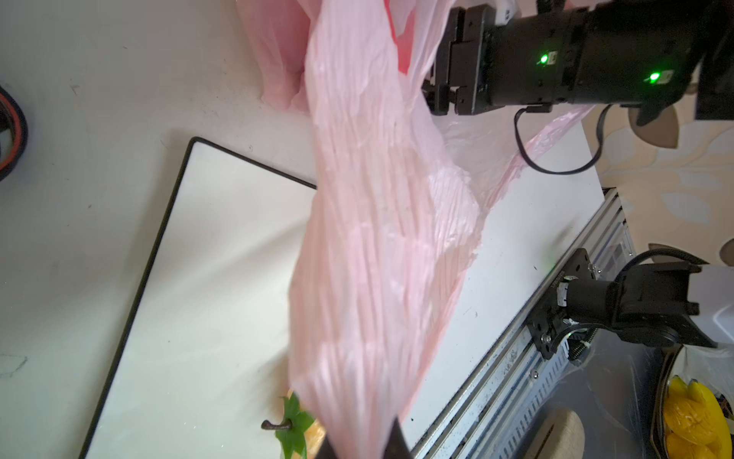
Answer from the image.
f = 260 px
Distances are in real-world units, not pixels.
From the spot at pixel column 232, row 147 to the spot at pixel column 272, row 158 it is 3 cm.
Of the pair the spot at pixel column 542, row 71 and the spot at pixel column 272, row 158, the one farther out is the spot at pixel column 272, row 158.
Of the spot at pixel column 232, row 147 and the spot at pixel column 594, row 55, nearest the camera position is the spot at pixel column 594, row 55.
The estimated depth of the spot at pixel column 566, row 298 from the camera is 39 cm.
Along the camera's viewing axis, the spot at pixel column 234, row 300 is 19 cm out.
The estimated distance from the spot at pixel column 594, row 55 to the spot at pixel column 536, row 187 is 29 cm.
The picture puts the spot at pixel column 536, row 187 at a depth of 41 cm.
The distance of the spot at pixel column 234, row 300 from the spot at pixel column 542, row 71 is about 27 cm.
